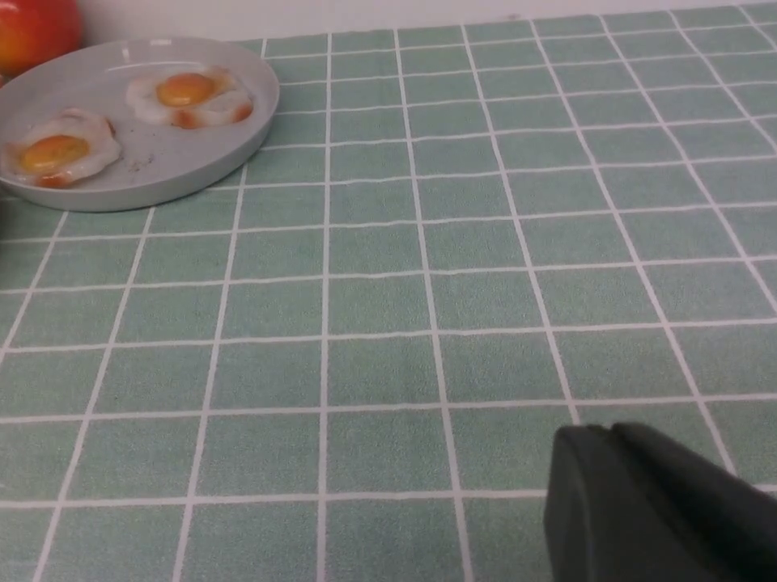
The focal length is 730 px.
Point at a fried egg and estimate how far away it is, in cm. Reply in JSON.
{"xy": [189, 95], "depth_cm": 46.7}
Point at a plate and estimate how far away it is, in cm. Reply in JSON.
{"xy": [179, 158], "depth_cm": 42.7}
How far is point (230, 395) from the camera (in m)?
0.298
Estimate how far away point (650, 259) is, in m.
0.333
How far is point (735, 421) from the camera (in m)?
0.267
